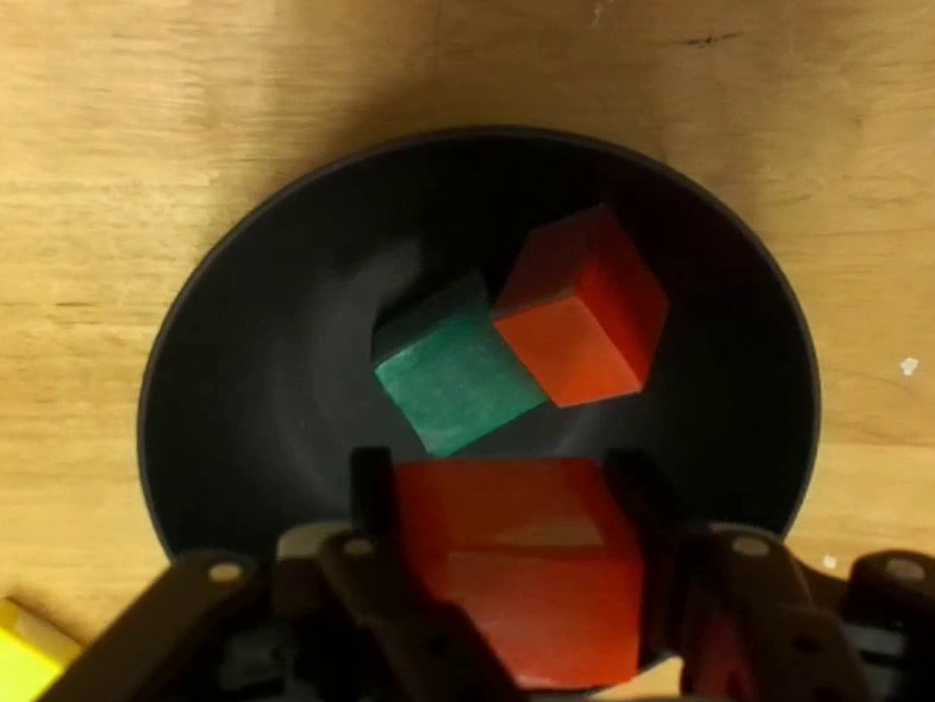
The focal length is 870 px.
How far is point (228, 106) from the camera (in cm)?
24.5
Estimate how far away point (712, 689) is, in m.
0.120
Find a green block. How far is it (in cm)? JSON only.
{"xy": [449, 371], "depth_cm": 24.7}
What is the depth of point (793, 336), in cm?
20.1
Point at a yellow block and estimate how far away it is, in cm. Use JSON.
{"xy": [14, 657], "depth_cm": 31.3}
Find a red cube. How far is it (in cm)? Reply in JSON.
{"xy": [581, 305], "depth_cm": 21.7}
